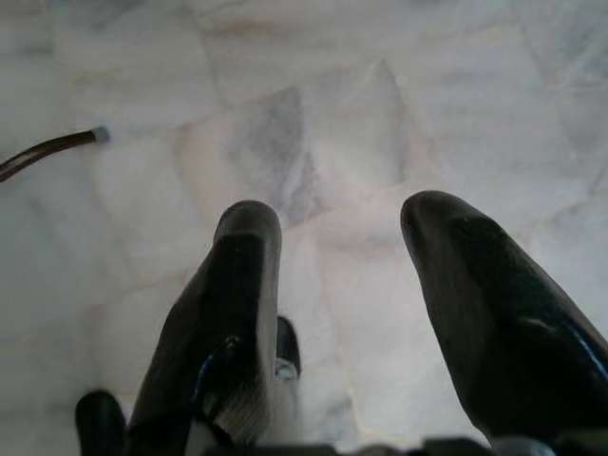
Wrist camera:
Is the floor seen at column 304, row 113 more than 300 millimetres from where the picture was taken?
yes
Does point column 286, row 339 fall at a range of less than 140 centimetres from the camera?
yes
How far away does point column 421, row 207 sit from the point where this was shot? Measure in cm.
9.4 centimetres
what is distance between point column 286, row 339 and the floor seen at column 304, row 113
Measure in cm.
40.1 centimetres
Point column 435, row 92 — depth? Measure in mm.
729 millimetres
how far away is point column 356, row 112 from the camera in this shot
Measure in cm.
71.1 centimetres
